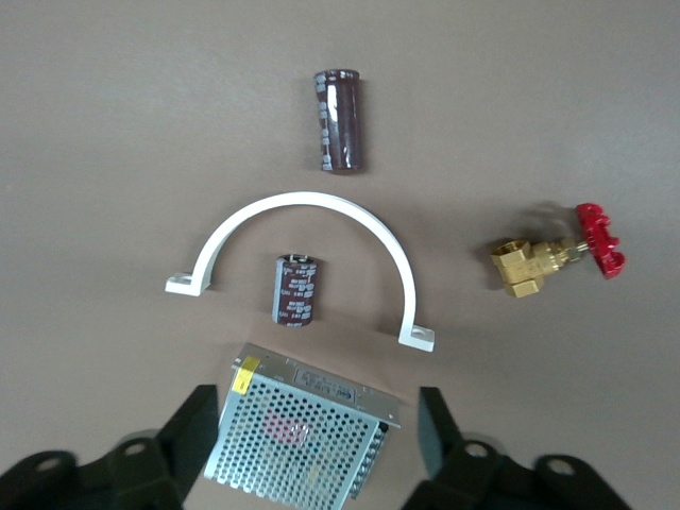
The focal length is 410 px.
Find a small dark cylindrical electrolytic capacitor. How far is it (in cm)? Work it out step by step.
Pixel: (336, 84)
Edges: (336, 69), (341, 169)
Size in the image = √((341 - 336)² + (169 - 69)²) = 100 px
Actual size ≈ 6.1 cm
Depth = focal length · actual size / size in the image = 410 · 6.1 / 100 = 25.0 cm
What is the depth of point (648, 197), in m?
0.29
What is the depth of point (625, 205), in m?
0.29
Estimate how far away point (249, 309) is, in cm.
32.2
